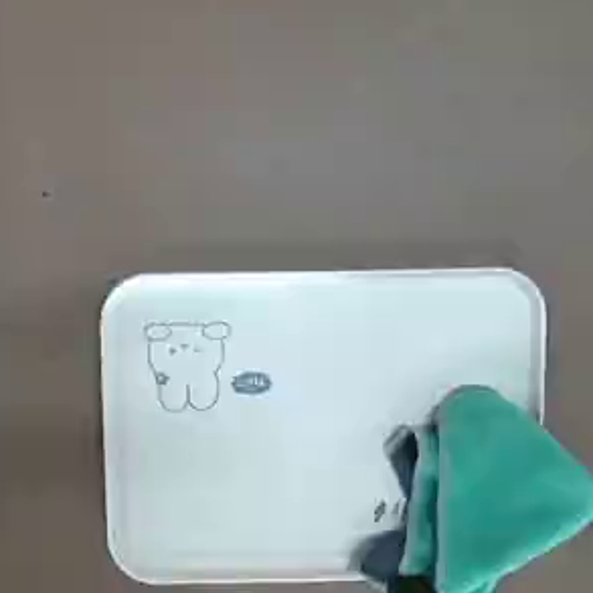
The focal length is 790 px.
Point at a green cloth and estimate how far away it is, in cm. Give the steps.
Location: (498, 490)
Endpoints: (418, 449), (533, 558)
Span in pixels = √((533 - 418)² + (558 - 449)²) = 158 px
Physical span ≈ 9.9 cm
Distance = focal length · physical span / span in pixels = 790 · 9.9 / 158 = 49.5 cm
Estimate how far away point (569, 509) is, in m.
0.506
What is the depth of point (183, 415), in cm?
55.3
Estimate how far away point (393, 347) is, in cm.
54.9
